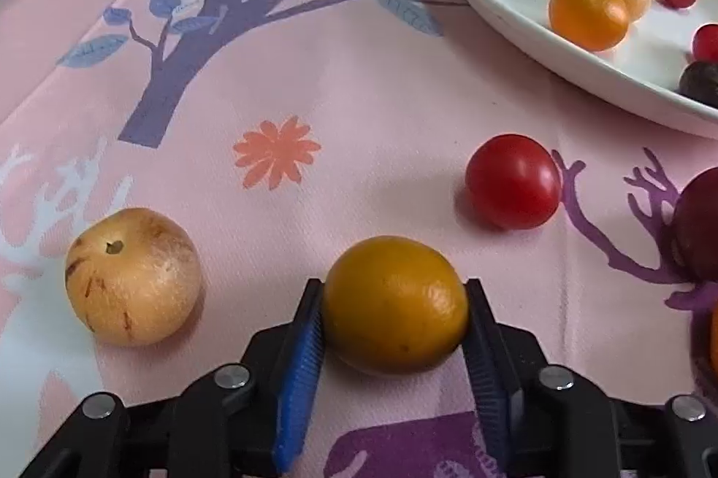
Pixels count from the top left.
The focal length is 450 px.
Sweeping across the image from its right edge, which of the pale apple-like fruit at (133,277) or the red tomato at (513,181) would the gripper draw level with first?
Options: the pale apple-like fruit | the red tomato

the red tomato

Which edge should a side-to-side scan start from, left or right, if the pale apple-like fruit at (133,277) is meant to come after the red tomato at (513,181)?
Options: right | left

right

